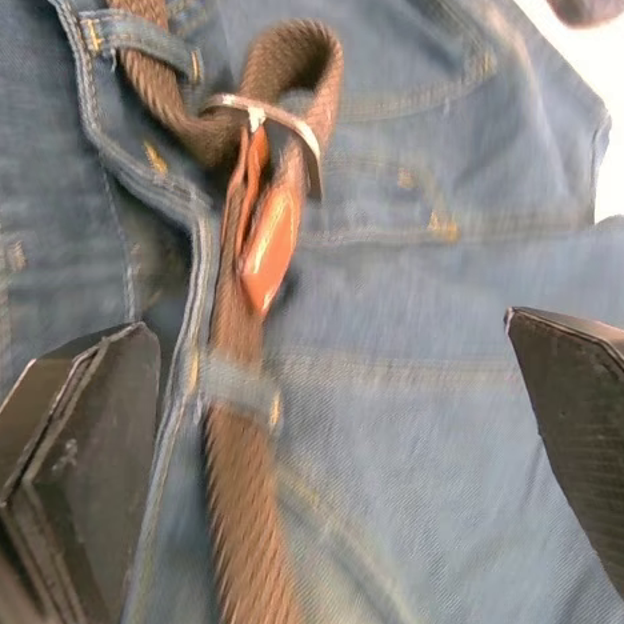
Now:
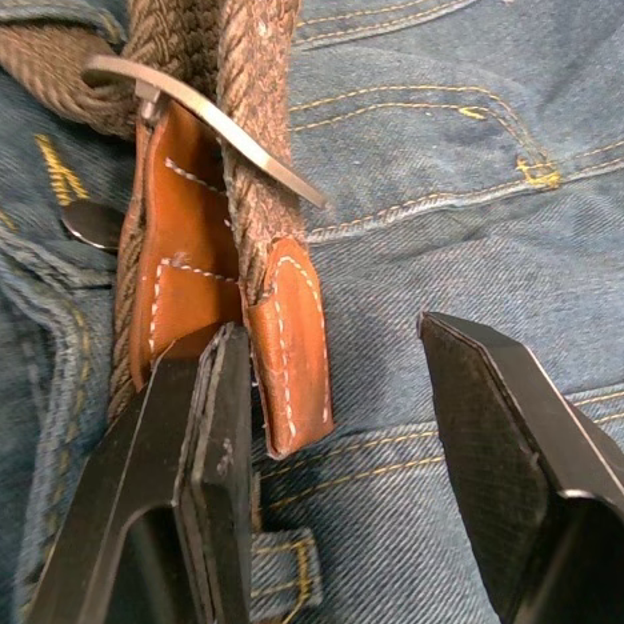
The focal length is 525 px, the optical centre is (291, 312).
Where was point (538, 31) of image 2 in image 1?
[462, 134]
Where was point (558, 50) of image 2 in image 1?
[472, 147]
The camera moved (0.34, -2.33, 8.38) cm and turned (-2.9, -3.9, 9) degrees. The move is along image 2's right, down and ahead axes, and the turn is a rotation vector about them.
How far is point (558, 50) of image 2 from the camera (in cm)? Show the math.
In image 1: (472, 147)
Lens distortion: small
Corrected for the turn = (472, 147) rotated by (2.9, 3.9, -9) degrees = (485, 82)
Shift in x = 485 - 558 = -73 px
Pixels from centre = 485 - 291 = 194 px
Depth = (focal length * move right - pixels from centre * move ahead) / shift = (525 * 0.34 - 194 * 8.38) / (-73) = (178.5 - 1625.72) / (-73) = -1447.22 / (-73) = 19.8 cm
